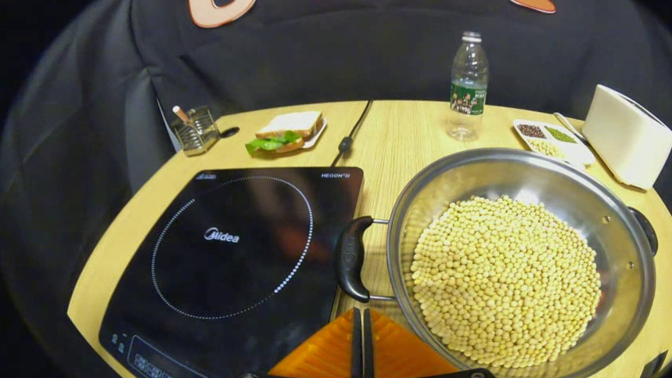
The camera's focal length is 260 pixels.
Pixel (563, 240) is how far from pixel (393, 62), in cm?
56.8cm

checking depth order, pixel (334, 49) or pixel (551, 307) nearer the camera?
Pixel (551, 307)

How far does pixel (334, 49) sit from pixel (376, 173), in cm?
44.5cm

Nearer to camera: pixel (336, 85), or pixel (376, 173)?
Pixel (376, 173)

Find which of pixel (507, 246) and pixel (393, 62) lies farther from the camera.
Pixel (393, 62)

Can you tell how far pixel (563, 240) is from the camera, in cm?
18.3cm

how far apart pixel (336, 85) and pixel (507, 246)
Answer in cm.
60.0cm

